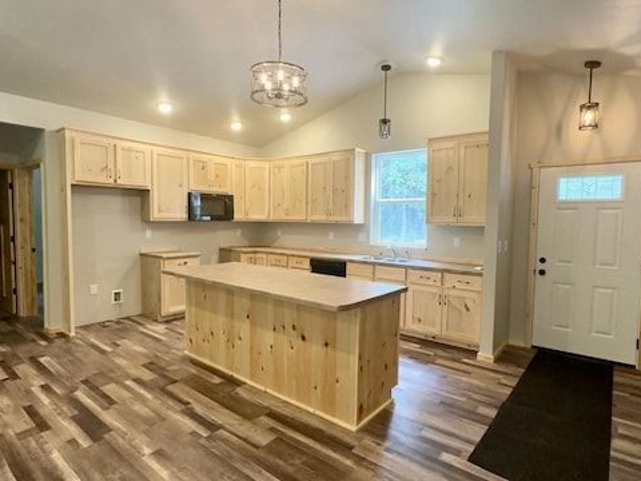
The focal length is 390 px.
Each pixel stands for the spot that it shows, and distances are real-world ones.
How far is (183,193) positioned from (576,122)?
16.0 ft

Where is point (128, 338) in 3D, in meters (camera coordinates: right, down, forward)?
(-2.20, 1.13, 4.57)

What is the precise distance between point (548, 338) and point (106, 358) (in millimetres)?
4620

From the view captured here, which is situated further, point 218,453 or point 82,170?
point 82,170

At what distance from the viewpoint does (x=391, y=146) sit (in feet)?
17.5

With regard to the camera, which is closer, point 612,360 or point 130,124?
point 612,360

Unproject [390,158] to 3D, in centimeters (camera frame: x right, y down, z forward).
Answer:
(99, -115, 552)

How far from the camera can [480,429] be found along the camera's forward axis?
2.71 m

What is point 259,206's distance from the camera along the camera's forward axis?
21.3ft

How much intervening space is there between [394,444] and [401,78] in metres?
4.34

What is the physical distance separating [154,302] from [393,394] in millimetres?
3577

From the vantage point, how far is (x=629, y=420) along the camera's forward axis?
285cm

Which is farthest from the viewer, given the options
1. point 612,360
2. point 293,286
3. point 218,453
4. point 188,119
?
point 188,119

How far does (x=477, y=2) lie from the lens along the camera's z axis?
295 cm

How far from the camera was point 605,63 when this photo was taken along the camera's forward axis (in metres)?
3.54

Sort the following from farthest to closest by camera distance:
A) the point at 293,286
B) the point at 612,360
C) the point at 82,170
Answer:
the point at 82,170
the point at 612,360
the point at 293,286

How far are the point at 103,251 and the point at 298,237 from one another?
2821 millimetres

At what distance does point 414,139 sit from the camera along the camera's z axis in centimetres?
510

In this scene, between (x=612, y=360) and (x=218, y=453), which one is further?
(x=612, y=360)

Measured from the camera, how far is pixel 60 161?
4.65 meters

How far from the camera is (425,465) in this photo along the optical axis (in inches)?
91.5

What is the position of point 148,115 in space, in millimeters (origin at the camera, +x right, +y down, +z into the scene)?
(-2298, -1677, 5339)

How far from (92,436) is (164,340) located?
6.42 ft
